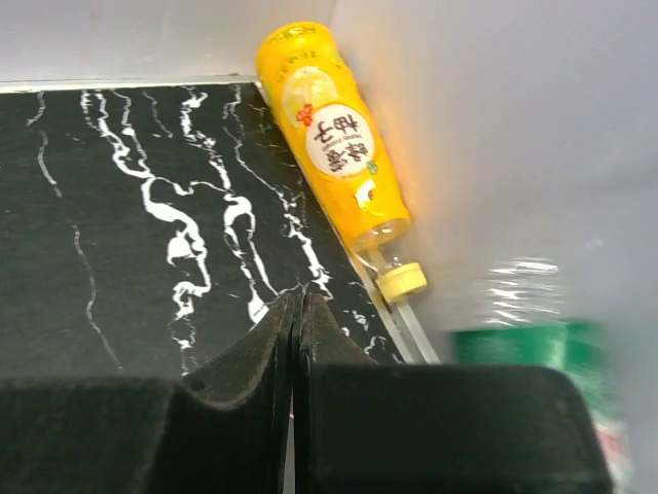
The camera is separated from the spot at pixel (x=243, y=386) by 72 mm.
The camera is separated from the spot at pixel (x=233, y=218) by 287 mm.
The camera is separated from the spot at pixel (x=259, y=277) by 269 mm.
The camera is separated from the spot at pixel (x=613, y=133) by 194 mm.
